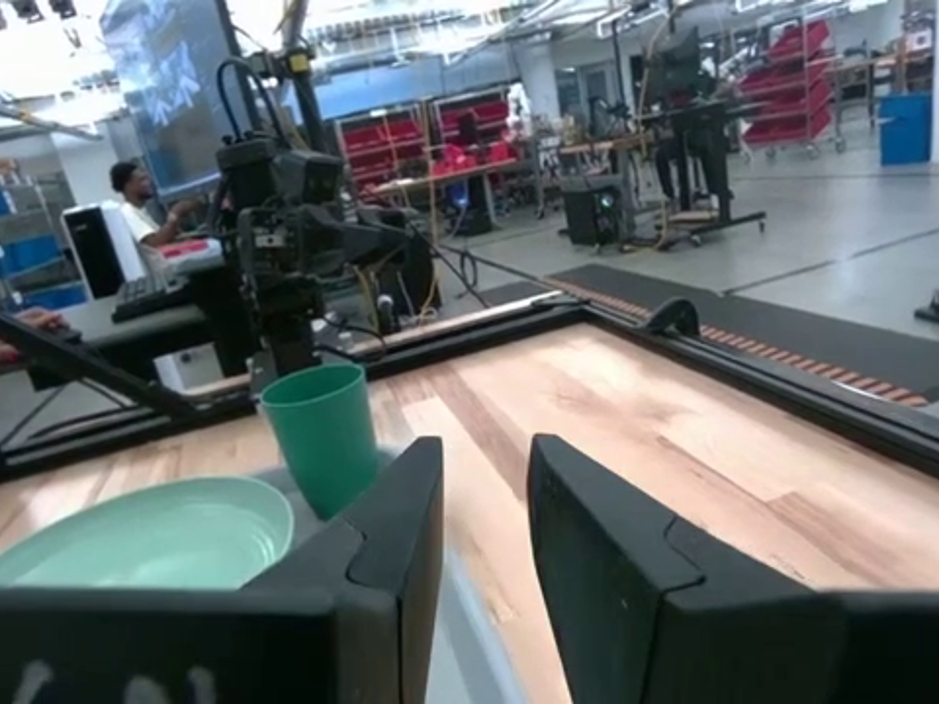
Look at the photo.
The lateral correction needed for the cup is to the left.
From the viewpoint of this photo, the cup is 45.0cm away.
